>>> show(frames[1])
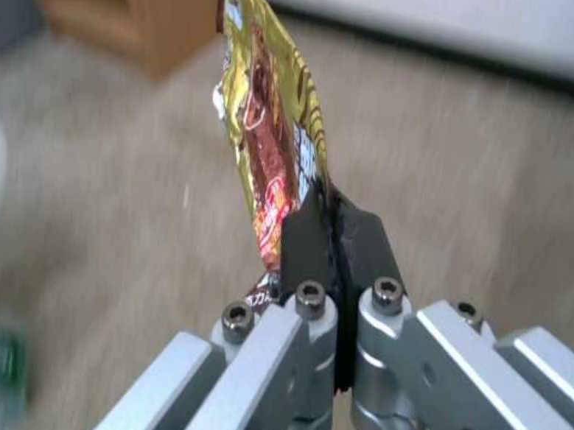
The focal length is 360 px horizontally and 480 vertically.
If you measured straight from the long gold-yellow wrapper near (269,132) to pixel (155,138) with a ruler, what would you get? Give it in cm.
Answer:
57.0 cm
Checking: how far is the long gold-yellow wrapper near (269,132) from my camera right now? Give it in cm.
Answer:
17.9 cm
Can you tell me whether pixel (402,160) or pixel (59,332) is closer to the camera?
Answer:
pixel (59,332)
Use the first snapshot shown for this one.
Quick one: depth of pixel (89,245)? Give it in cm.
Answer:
54.3 cm
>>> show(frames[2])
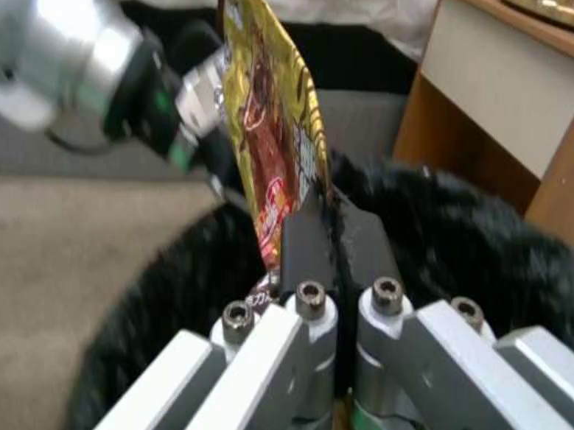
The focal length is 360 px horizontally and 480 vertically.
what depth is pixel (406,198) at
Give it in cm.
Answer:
28.5 cm
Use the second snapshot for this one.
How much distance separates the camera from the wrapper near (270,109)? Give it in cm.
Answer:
17.6 cm
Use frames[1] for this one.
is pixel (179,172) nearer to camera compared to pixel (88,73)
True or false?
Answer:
true
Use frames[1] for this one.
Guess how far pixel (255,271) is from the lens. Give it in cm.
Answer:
50.2 cm
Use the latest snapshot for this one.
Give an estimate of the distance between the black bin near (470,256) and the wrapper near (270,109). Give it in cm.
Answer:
16.5 cm
